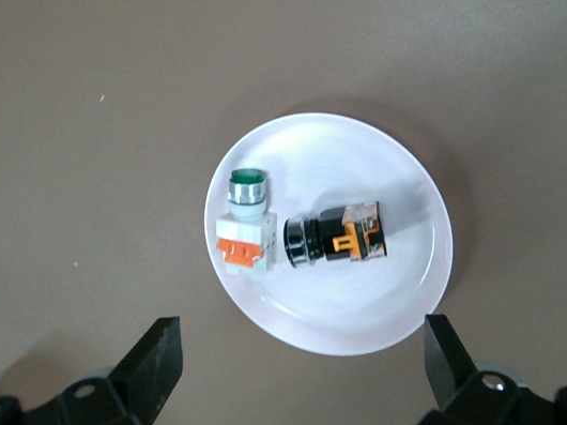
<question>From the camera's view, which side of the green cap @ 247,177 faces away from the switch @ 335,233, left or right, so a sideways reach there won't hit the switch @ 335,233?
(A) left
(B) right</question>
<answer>A</answer>
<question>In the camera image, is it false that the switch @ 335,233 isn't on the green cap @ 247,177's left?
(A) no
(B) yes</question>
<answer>A</answer>
